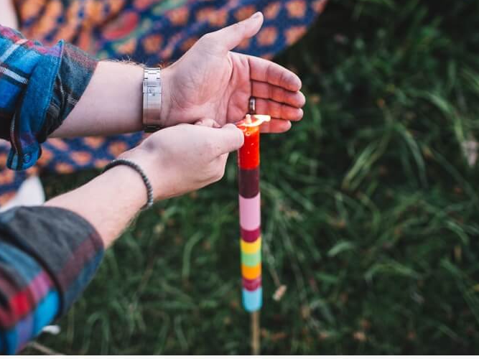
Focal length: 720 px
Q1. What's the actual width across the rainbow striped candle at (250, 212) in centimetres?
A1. It's about 2.1 cm across.

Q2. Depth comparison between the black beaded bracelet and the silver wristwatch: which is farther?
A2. I'd go with the silver wristwatch.

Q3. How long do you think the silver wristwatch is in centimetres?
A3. Roughly 7.1 cm at its longest.

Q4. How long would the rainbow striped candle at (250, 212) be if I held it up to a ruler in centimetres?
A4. around 22.1 cm

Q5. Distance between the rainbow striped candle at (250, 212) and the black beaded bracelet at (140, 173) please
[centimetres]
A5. Around 18.5 cm, point to point.

